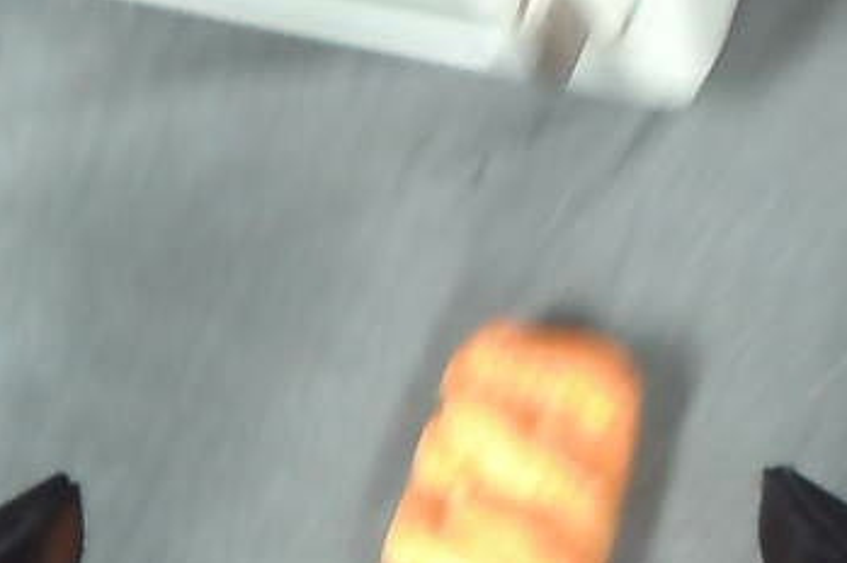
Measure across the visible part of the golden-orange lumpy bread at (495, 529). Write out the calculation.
Real span ≈ 5.7 cm
Endpoints: (398, 504), (607, 559)
Span in the image = sqrt((607 - 398)^2 + (559 - 504)^2) = 216 px
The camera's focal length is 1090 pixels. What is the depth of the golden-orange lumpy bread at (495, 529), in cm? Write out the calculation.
Depth = focal length * real span / span in the image = 1090 * 5.7 / 216 = 28.8 cm
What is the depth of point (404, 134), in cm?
38.2
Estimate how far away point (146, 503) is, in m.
0.36
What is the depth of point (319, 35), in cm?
38.2
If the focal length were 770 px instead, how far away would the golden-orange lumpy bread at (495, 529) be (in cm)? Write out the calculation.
Depth = focal length * real span / span in the image = 770 * 5.7 / 216 = 20.3 cm
